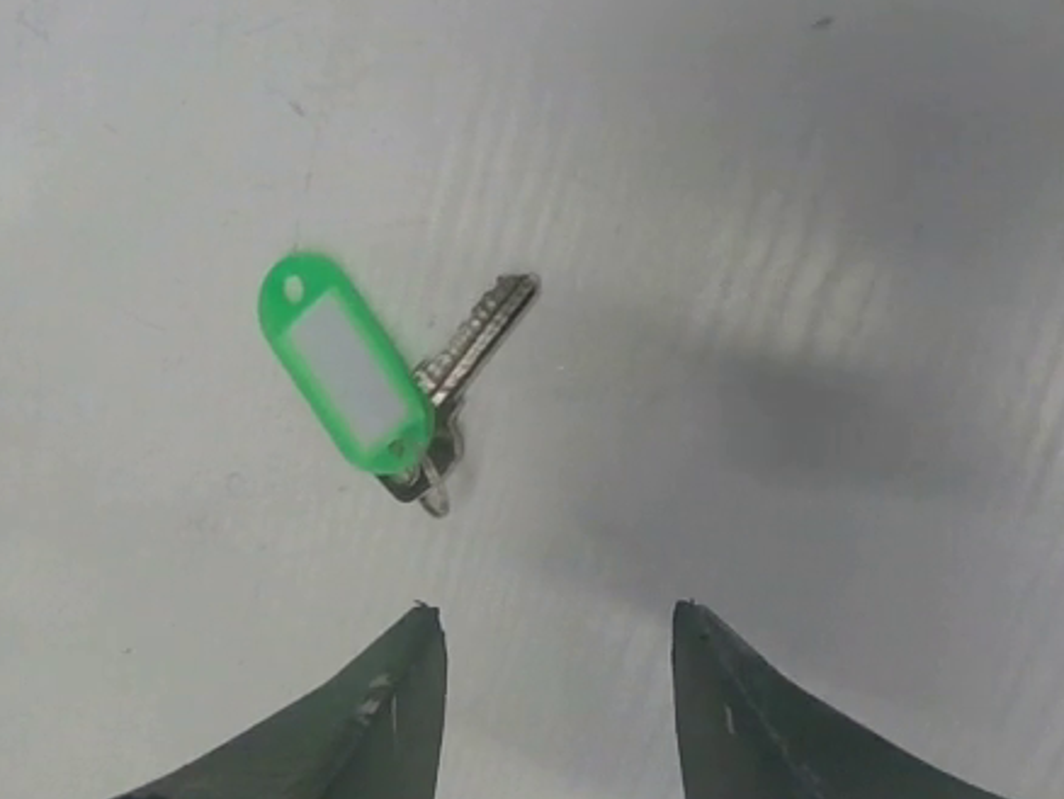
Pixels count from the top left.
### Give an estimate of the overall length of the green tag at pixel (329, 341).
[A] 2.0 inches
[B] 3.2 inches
[A]

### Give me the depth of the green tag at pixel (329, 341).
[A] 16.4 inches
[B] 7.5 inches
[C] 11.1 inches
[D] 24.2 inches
[B]

